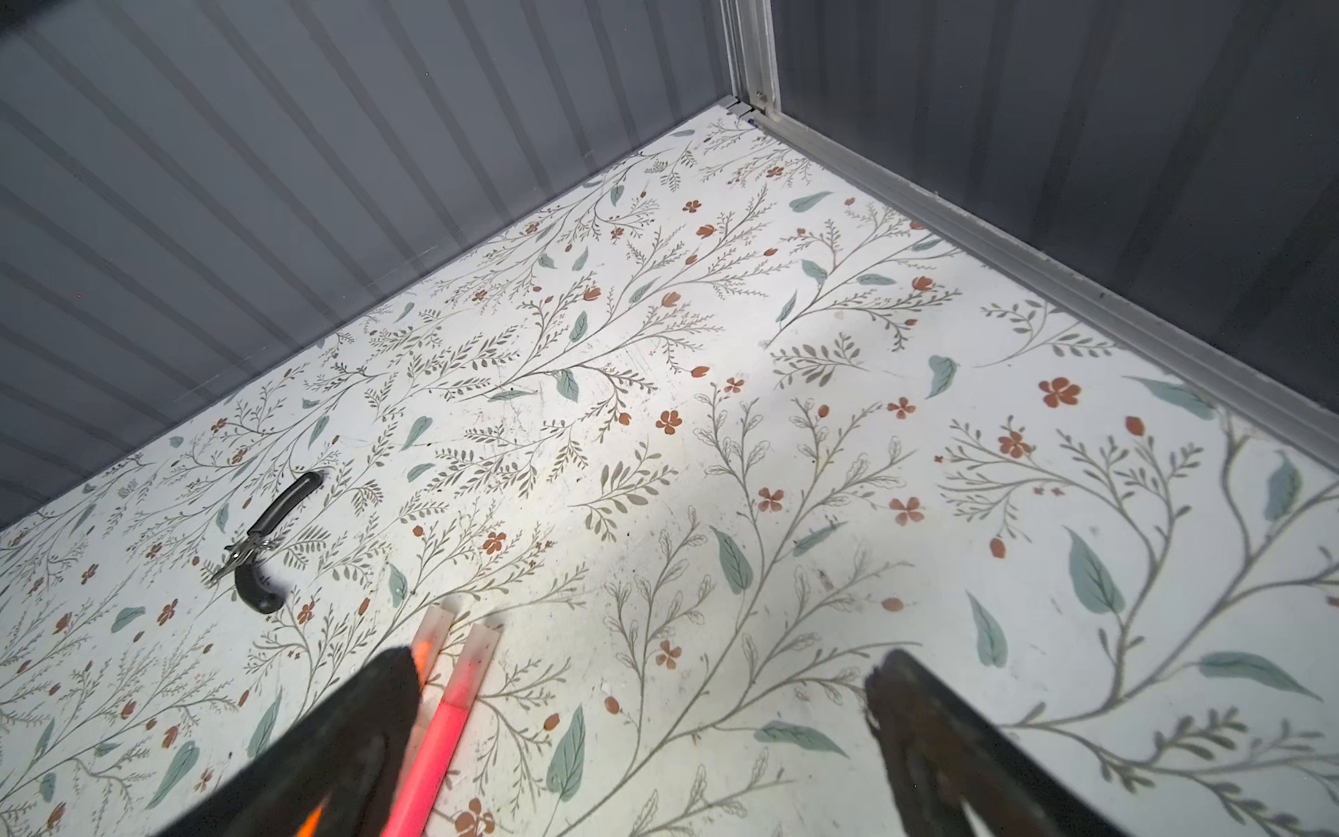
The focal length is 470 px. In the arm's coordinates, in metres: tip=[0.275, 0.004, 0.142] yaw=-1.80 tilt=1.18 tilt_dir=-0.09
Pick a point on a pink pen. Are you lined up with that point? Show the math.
Pink pen: pixel (476, 664)
Where the gripper would land, going straight down: (746, 749)
Offset right in the picture ≈ -0.130 m
Offset up in the picture ≈ 0.037 m
Picture right, in the arm's axes = (cos(yaw), sin(yaw)) = (cos(-1.80), sin(-1.80)) = (-0.227, -0.974)
Picture up, in the arm's axes = (-sin(yaw), cos(yaw)) = (0.974, -0.227)
Move = offset right × picture right + offset up × picture up = -0.130 × (-0.227, -0.974) + 0.037 × (0.974, -0.227) = (0.066, 0.118) m
Target = tip + move = (0.275, 0.004) + (0.066, 0.118) = (0.341, 0.122) m
Length of the move = √(0.066² + 0.118²) = 0.135 m
Lined up (within 0.02 m)? 0.135 ≥ 0.02, so no
